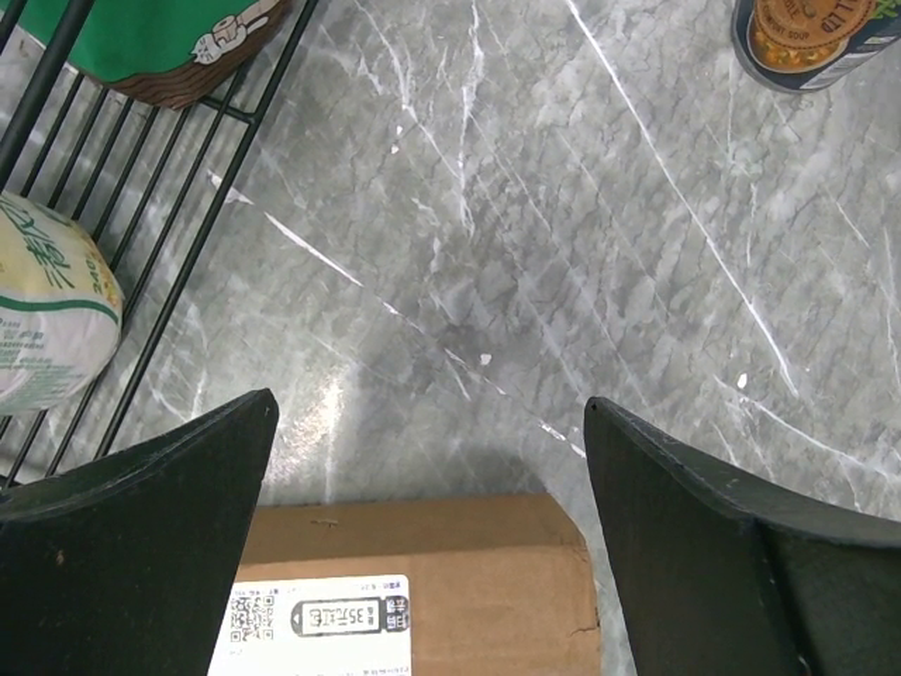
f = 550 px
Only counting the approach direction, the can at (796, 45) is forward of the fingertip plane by 206 mm.
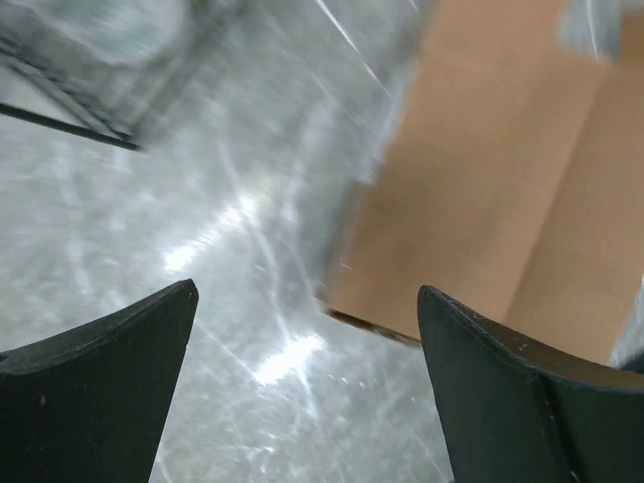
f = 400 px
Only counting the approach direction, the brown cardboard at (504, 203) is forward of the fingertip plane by 138 mm.
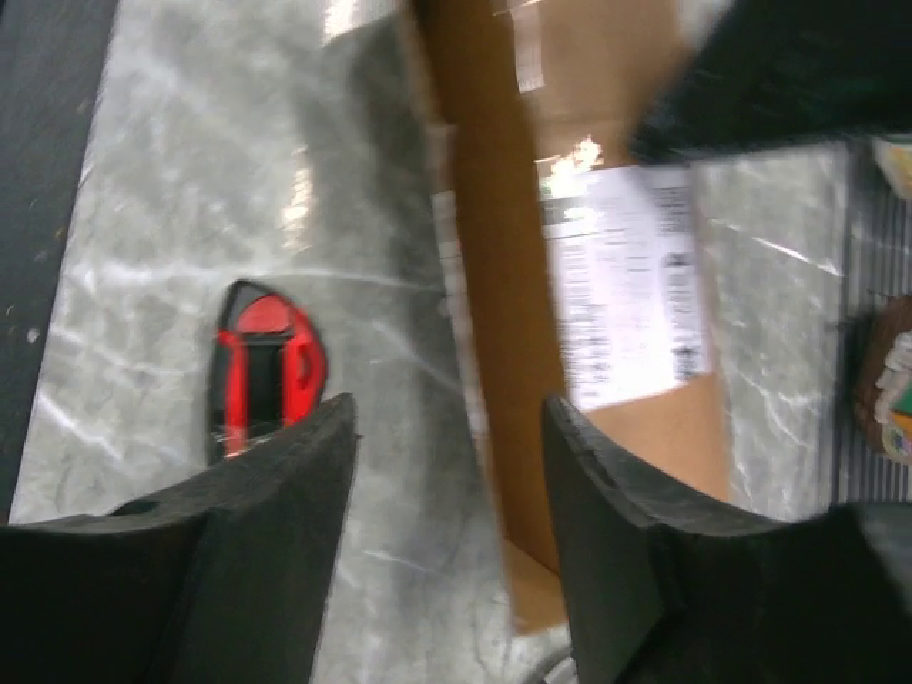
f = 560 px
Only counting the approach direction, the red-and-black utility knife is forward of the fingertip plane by 33 mm.
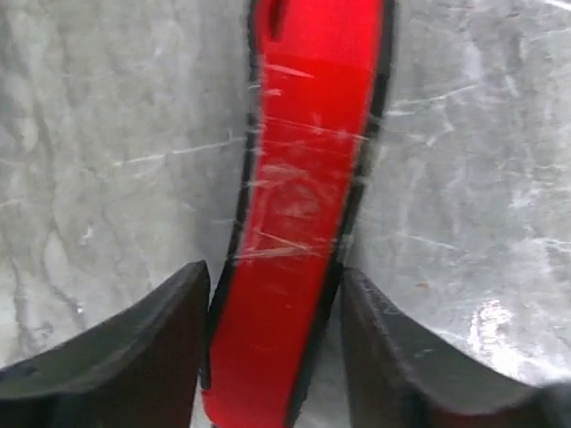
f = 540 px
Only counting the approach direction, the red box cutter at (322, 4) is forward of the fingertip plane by 39 mm.
